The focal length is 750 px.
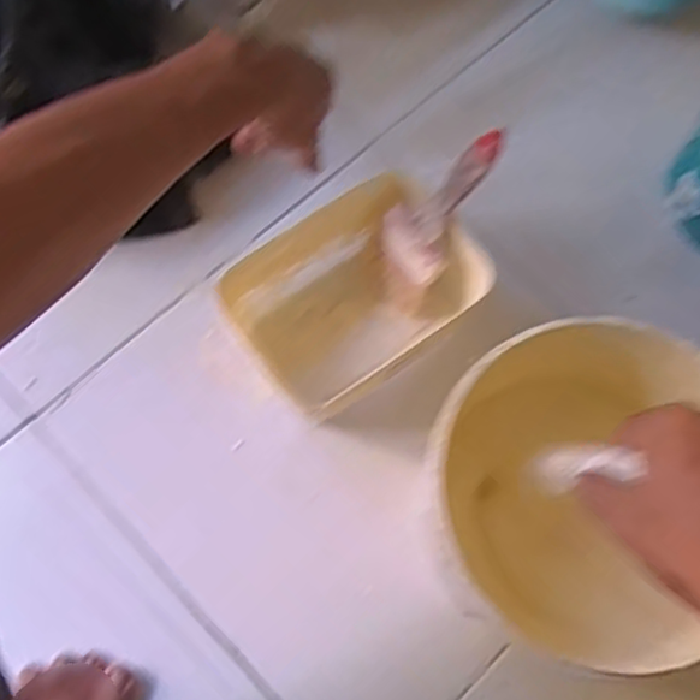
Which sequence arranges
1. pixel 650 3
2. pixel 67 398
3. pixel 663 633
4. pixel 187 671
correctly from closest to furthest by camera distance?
1. pixel 663 633
2. pixel 187 671
3. pixel 67 398
4. pixel 650 3

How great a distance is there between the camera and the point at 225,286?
0.611 m

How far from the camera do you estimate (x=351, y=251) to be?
2.256 ft

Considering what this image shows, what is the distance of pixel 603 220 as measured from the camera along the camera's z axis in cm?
71.7

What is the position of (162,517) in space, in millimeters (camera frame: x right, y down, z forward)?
(-154, 138, 618)

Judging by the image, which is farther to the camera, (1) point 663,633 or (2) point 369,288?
(2) point 369,288

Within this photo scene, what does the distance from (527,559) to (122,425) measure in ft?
1.142

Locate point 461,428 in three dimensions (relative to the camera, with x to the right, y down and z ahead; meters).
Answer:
(0.081, 0.058, 0.545)

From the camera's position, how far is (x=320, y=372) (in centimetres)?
64.7

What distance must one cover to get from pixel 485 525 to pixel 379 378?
0.510 ft

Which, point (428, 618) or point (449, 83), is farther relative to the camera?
point (449, 83)

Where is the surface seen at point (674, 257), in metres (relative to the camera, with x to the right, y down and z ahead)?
(0.299, -0.085, 0.693)

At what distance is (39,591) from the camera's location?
1.930 feet

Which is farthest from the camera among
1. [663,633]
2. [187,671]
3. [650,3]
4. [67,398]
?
[650,3]

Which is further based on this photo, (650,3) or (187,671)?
(650,3)

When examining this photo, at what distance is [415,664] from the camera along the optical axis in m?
0.582

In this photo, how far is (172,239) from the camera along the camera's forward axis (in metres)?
0.685

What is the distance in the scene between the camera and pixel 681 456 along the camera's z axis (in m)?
0.318

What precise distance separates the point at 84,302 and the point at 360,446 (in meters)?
0.268

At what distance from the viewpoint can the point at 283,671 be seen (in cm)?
58.7

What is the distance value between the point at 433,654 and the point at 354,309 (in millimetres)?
294

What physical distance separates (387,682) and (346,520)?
0.427ft

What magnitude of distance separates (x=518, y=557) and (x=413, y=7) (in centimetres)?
59.9
